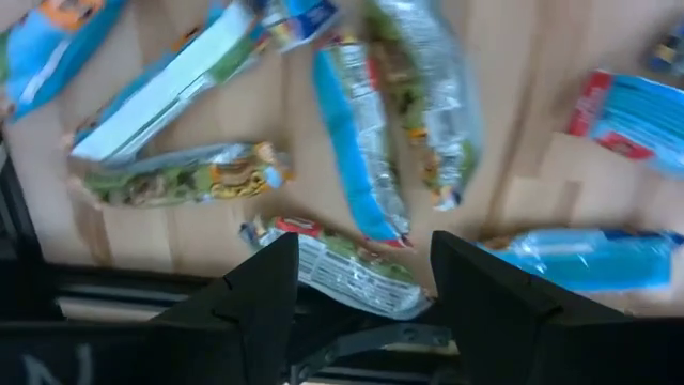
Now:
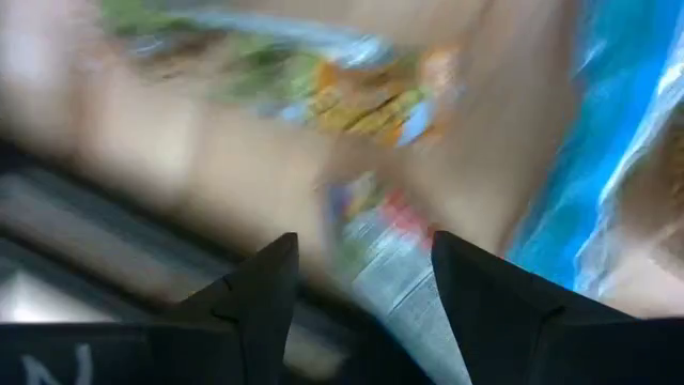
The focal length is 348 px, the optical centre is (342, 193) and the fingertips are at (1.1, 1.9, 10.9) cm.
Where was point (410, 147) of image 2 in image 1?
[278, 190]
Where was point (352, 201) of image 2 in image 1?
[257, 230]
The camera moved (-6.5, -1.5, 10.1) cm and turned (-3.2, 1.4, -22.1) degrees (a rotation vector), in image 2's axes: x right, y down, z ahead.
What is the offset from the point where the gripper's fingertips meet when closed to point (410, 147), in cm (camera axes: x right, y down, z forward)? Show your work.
Same point in image 1: (278, 190)
Lens distortion: small
Without the rotation = (278, 190) rotated by (3.2, -1.4, 22.1) degrees = (279, 145)
Parallax in x = 279 - 410 = -131 px
Pixels from centre = 279 - 342 = -63 px
Depth = (focal length × move right - pixels from centre × move ahead) / parallax = (348 × (-6.5) - (-63) × 10.1) / (-131) = (-2262 - (-636.3)) / (-131) = -1625.7 / (-131) = 12.4 cm
Right of the camera = (x - centre x) × depth / focal length = (410 - 342) × 12.4 / 348 = 2.4 cm
Down from the camera = (y - centre y) × depth / focal length = (147 - 193) × 12.4 / 348 = -1.6 cm
From the fingertips = (right, down, depth) - fingertips = (2.4, -1.6, 12.4) - (1.1, 1.9, 10.9) = (1.3, -3.5, 1.5) cm
Between the fingers? no
